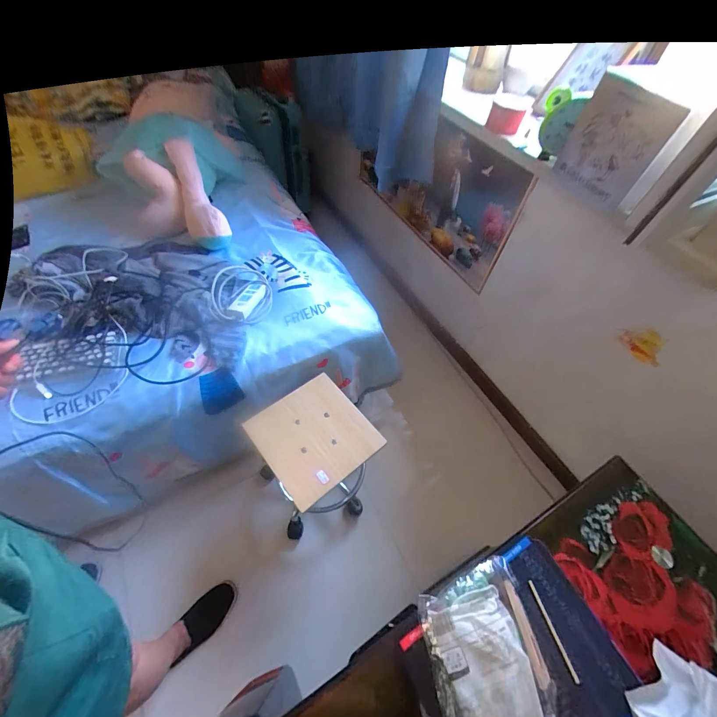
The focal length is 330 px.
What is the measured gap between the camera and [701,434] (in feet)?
3.042

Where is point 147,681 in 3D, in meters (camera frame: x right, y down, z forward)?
(-0.438, 0.671, 0.680)

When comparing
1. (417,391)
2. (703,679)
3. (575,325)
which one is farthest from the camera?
(417,391)

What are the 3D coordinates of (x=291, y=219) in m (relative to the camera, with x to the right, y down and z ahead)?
(-0.276, -0.570, 1.345)

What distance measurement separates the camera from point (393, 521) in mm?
2178

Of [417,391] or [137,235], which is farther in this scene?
[417,391]

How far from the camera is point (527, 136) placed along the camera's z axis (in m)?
0.898

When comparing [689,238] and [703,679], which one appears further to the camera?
[689,238]

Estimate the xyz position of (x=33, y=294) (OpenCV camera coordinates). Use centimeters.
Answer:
(-89.8, -17.6, 90.4)

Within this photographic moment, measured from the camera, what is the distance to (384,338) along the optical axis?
42.27 inches

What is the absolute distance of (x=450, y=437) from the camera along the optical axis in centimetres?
190.5

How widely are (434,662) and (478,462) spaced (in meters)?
1.550

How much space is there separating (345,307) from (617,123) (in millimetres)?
760

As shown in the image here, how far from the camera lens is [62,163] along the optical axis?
44.34 inches

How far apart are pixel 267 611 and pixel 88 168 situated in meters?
1.601

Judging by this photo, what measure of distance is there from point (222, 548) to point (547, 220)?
143.9 cm

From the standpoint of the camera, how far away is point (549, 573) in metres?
0.482

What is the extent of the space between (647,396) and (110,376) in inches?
59.26

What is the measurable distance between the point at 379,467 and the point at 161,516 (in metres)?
1.364

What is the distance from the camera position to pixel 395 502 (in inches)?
86.08

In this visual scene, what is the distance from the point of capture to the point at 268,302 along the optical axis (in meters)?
1.055

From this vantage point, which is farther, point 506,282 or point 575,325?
point 506,282

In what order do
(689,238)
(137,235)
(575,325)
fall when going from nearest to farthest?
1. (689,238)
2. (575,325)
3. (137,235)
